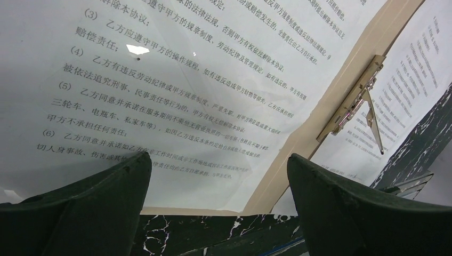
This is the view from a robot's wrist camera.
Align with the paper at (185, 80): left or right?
left

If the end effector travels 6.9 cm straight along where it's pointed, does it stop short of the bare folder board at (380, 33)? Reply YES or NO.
YES

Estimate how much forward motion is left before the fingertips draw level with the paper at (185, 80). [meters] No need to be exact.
0.03

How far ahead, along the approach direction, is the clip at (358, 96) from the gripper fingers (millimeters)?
94

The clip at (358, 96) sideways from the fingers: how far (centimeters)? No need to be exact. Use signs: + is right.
+14

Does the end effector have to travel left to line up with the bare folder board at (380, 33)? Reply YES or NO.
NO

